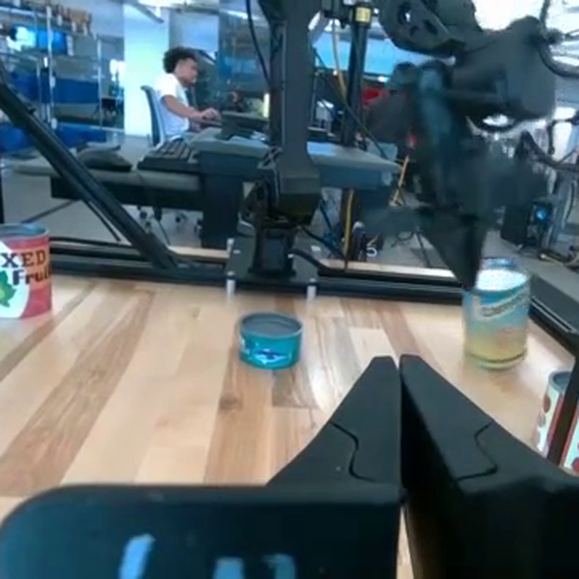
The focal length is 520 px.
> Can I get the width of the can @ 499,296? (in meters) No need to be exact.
0.07 meters
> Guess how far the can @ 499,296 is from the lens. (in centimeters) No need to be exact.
55 centimeters
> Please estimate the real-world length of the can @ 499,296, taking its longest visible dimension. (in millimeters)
118 millimeters
